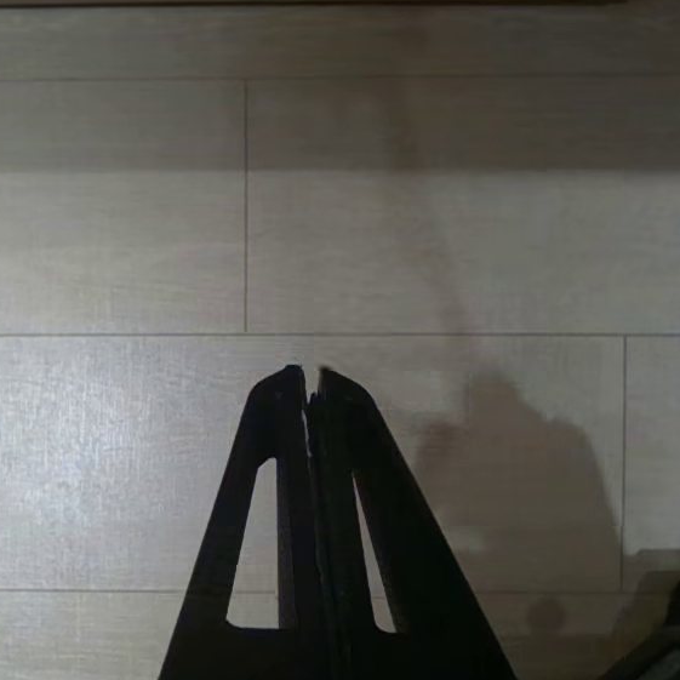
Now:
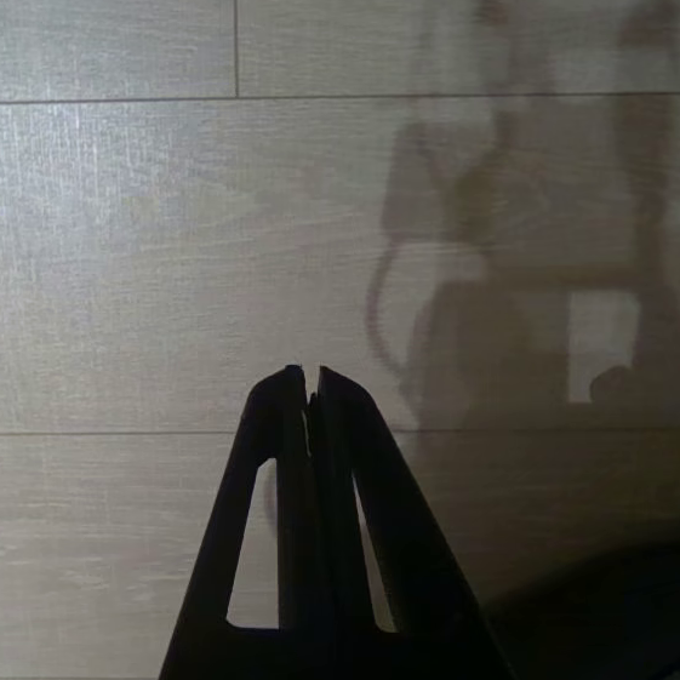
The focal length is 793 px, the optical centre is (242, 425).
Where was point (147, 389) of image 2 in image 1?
[169, 552]
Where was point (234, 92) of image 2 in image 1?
[243, 330]
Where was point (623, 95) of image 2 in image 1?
[518, 335]
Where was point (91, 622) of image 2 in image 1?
out of view
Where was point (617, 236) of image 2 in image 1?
[530, 434]
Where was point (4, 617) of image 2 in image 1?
out of view
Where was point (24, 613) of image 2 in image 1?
out of view
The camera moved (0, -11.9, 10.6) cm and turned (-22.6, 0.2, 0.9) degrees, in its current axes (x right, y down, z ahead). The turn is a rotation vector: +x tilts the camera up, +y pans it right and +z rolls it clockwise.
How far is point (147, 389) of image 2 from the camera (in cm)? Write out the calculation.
Match in image 1: (169, 552)
Lens distortion: small
Without the rotation = (169, 552) rotated by (22.6, -0.2, -0.9) degrees = (165, 236)
Shift in y = 236 − 389 = -153 px
Pixels from centre = 236 − 425 = -189 px
Depth = (focal length × move down − pixels from centre × move ahead) ÷ shift = (793 × (-11.9) − (-189) × 10.6) ÷ (-153) = (-9436.7 − (-2003.4)) ÷ (-153) = -7433.3 ÷ (-153) = 48.6 cm
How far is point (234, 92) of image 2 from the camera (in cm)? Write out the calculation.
Match in image 1: (243, 330)
Lens distortion: small
Without the rotation = (243, 330) rotated by (22.6, -0.2, -0.9) degrees = (236, -22)
Shift in y = -22 − 92 = -114 px
Pixels from centre = -22 − 425 = -447 px
Depth = (focal length × move down − pixels from centre × move ahead) ÷ shift = (793 × (-11.9) − (-447) × 10.6) ÷ (-114) = (-9436.7 − (-4738.2)) ÷ (-114) = -4698.5 ÷ (-114) = 41.2 cm
